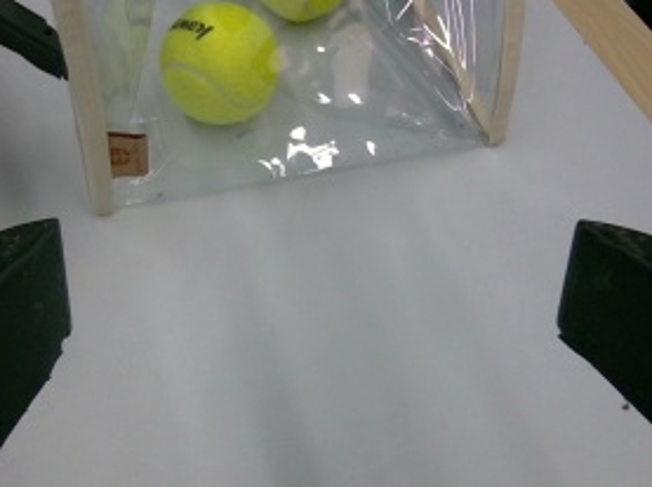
Say the depth of the tennis ball at x=220, y=45. I need it in cm. No need to be exact. Answer in JSON. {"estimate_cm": 26}
Find the depth of the small brown tag at x=130, y=149. I need it in cm. No need to be exact. Answer in JSON. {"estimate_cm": 24}
Give me the width of the tennis ball at x=220, y=45, please. I need it in cm. No need to be exact. Answer in JSON. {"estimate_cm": 6}
